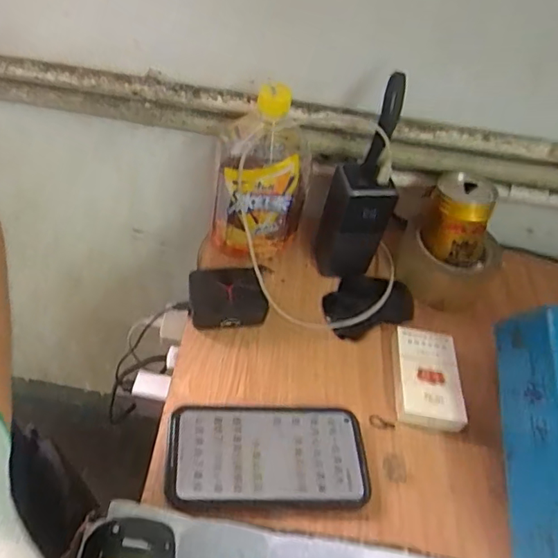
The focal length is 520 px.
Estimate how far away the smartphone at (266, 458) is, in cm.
43.3
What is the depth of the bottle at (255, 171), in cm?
53.5
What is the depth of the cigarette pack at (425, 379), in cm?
49.4
